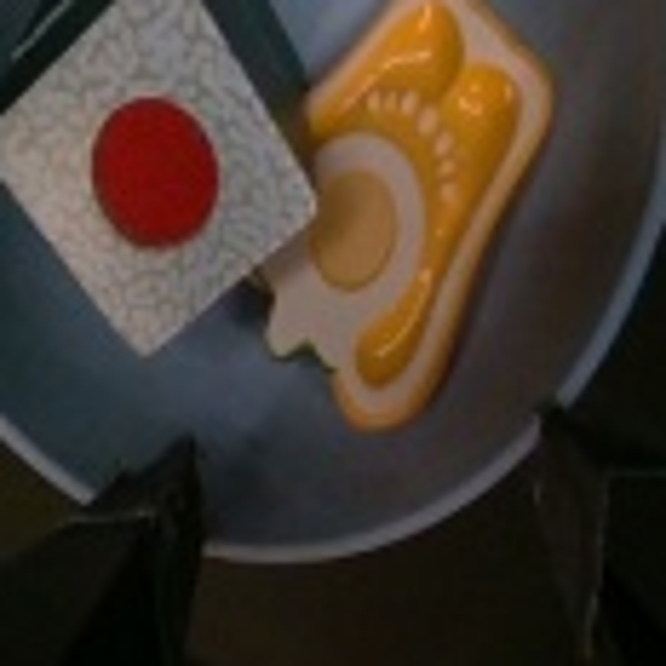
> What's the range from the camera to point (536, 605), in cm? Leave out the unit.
23.4
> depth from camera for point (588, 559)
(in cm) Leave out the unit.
12.5
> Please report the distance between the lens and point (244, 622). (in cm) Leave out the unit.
24.2
